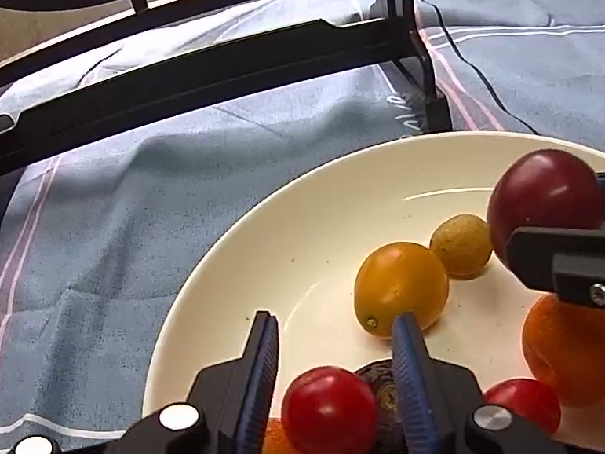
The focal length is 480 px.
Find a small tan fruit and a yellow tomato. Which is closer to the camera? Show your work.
Small tan fruit: at (461, 246), depth ≈ 20.1 cm
Yellow tomato: at (400, 289), depth ≈ 17.6 cm
Comparison: 17.6 < 20.1
Closer to the camera: yellow tomato
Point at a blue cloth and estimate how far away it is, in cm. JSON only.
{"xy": [26, 281], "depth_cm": 25.3}
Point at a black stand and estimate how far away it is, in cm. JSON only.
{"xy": [183, 69], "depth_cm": 31.2}
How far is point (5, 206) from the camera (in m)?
0.319
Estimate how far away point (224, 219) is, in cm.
27.6
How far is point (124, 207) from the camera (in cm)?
28.4
